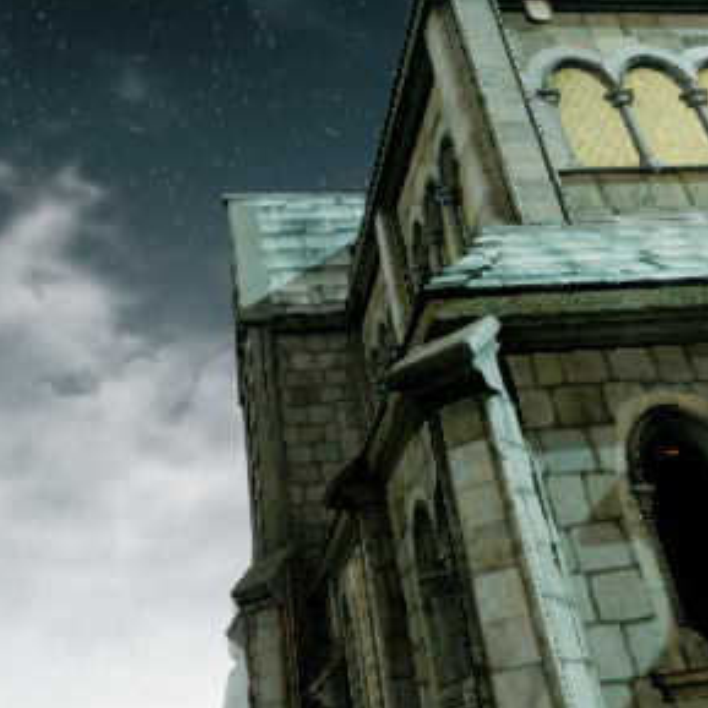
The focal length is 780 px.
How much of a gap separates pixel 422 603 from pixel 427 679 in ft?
2.20

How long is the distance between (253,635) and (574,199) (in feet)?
42.6

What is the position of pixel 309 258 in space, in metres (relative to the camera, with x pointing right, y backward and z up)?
(-1.13, -19.41, 2.46)

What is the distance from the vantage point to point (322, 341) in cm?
1748

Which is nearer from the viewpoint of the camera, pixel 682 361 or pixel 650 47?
pixel 682 361

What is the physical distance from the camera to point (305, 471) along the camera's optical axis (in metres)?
16.1

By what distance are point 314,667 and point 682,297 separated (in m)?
10.6

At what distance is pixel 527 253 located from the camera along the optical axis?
722cm

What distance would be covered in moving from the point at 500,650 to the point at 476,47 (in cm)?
700

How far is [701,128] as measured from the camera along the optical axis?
9658 millimetres

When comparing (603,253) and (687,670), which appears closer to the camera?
(687,670)

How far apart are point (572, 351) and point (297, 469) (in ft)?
34.3

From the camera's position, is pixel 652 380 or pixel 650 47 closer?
pixel 652 380

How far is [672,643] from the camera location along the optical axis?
17.8ft

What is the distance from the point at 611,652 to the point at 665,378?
7.12ft

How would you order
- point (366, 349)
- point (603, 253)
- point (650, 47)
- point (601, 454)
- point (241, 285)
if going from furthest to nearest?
point (241, 285), point (366, 349), point (650, 47), point (603, 253), point (601, 454)

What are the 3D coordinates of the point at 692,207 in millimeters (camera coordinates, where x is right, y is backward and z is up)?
(3749, -8756, 1672)

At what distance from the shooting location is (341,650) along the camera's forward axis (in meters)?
12.7

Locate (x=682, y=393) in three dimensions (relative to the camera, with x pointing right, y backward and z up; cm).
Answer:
(257, -632, -28)

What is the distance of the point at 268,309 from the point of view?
1754 centimetres

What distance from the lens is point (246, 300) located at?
1798 centimetres

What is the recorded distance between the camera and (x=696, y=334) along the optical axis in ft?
21.2

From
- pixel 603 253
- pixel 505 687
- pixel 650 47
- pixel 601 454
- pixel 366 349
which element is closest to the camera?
pixel 505 687
